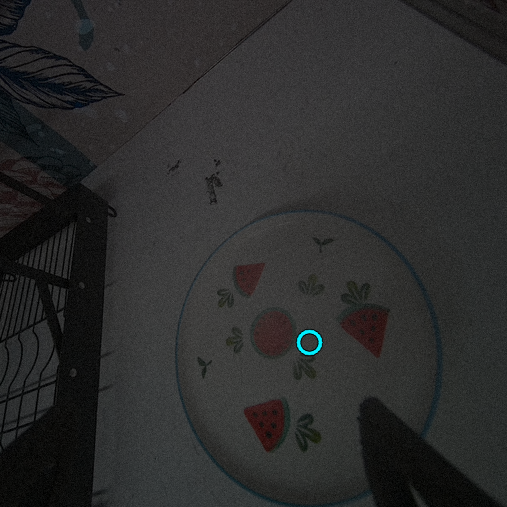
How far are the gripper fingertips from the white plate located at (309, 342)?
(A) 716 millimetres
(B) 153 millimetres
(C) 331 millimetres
B
